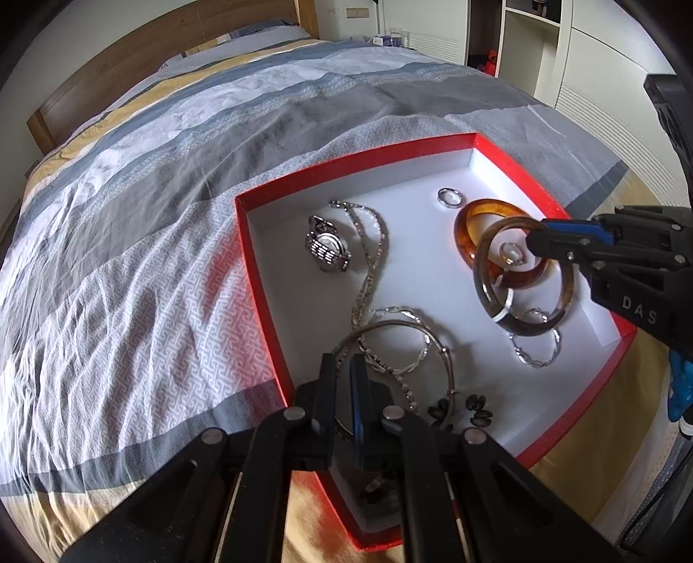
I want to know how far the spot at 456,192 is from the camera. 0.190 m
Along the camera's viewing axis, how much farther is the spot at 394,158 than the spot at 234,422? 0.059 m
Note to self: check how much farther the spot at 390,296 is from the camera than the spot at 364,376. 0.055 m
What's the distance from my viewpoint to the spot at 407,408? 0.123 m
From the camera, how far is the spot at 381,329? 0.146 m
